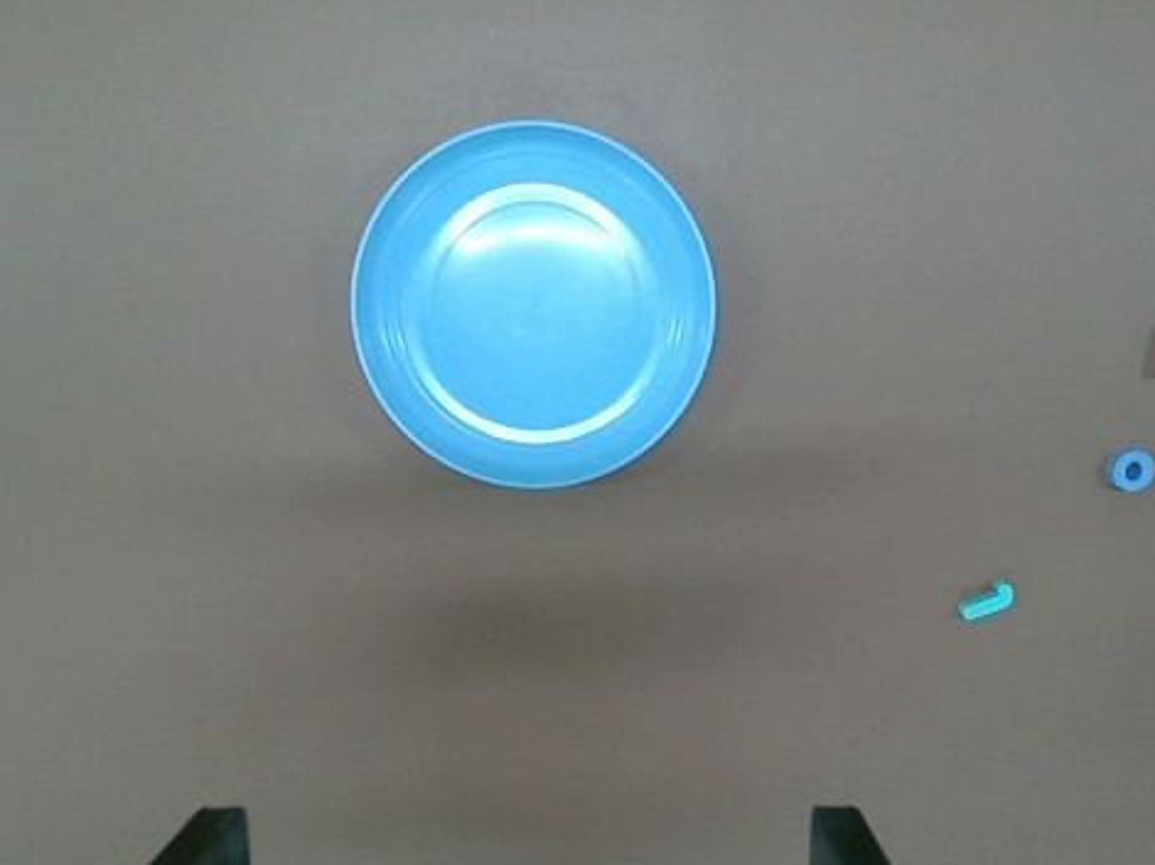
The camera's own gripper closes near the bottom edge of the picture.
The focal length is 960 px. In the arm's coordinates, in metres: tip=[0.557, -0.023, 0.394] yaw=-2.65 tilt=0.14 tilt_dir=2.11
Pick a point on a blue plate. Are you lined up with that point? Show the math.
Blue plate: at (532, 298)
Spot straight below the gripper: (568, 424)
Error right in the picture ≈ -0.019 m
Error up in the picture ≈ 0.071 m
Picture right, in the arm's axes = (cos(yaw), sin(yaw)) = (cos(-2.65), sin(-2.65)) = (-0.882, -0.472)
Picture up, in the arm's axes = (-sin(yaw), cos(yaw)) = (0.472, -0.882)
Move = error right × picture right + error up × picture up = -0.019 × (-0.882, -0.472) + 0.071 × (0.472, -0.882) = (0.050, -0.054) m
Goal = tip + move = (0.557, -0.023) + (0.050, -0.054) = (0.607, -0.077) m
Length of the move = √(0.050² + (-0.054)²) = 0.074 m
Lined up (within 0.02 m)? 0.074 ≥ 0.02, so no
